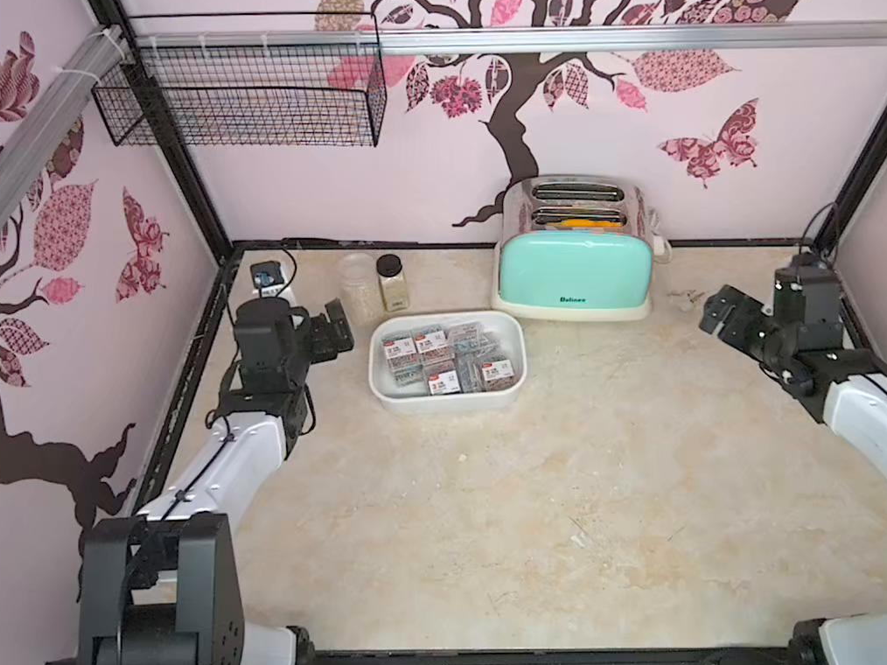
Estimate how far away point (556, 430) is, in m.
0.976
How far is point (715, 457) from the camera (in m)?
0.960
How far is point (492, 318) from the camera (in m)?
1.077
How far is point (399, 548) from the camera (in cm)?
87.7
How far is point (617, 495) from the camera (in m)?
0.922
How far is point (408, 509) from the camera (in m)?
0.908
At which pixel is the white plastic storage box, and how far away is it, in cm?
(441, 361), 101.4 cm
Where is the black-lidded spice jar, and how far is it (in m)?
(394, 297), 1.098 m
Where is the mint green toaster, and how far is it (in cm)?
(576, 247), 99.5 cm
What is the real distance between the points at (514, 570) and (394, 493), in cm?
20.4
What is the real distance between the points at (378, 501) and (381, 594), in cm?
12.6
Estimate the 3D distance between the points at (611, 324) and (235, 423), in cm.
68.3
